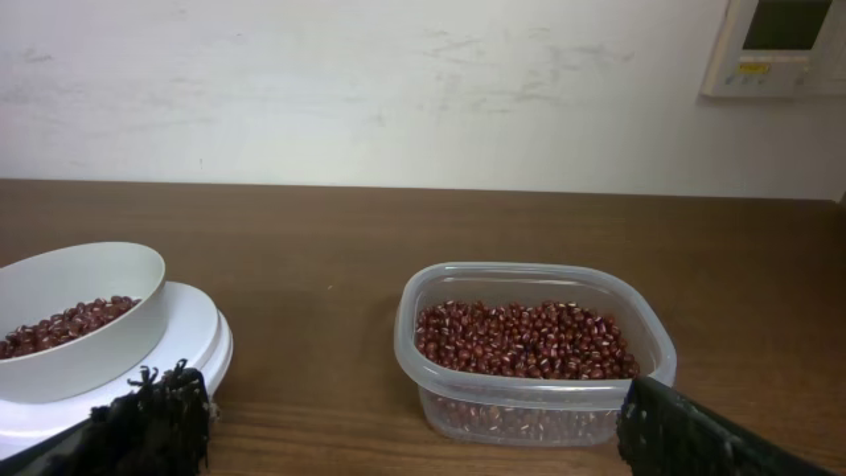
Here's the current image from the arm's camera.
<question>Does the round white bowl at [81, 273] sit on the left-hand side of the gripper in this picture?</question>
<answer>Yes</answer>
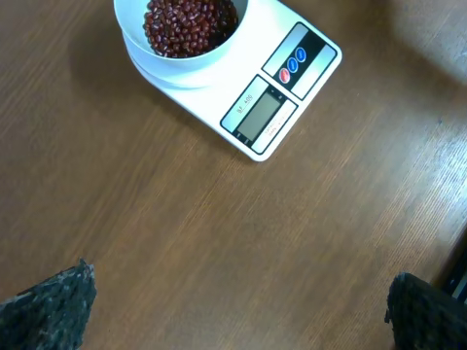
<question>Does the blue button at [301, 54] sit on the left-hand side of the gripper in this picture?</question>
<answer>No</answer>
